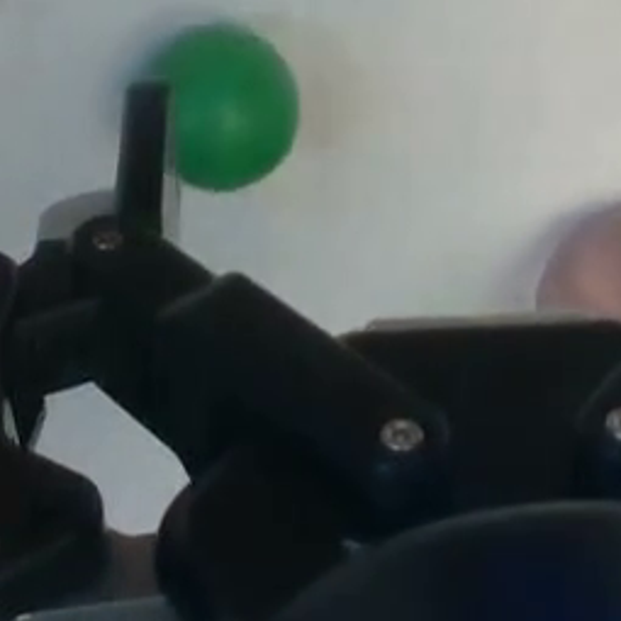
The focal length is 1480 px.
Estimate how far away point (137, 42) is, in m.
0.408
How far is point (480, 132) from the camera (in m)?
0.426
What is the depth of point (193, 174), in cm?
38.9
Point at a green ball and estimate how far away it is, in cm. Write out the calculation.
Position in the image: (232, 84)
Opposite edges: (207, 27), (252, 181)
Apparent size = √((252 − 207)² + (181 − 27)²) = 160 px
Actual size ≈ 4.2 cm
Distance from the camera = focal length × actual size / apparent size = 1480 × 4.2 / 160 = 38.9 cm
